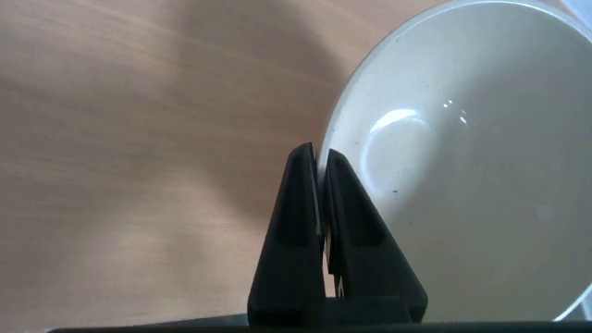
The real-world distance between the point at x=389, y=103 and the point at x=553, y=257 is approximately 12.6 centimetres.
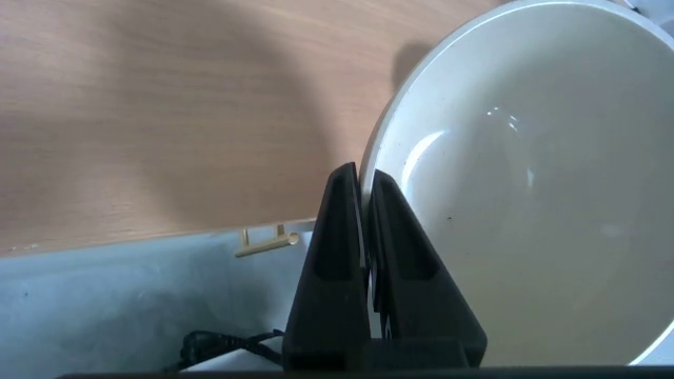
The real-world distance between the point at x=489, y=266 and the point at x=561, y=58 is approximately 10.7 centimetres.
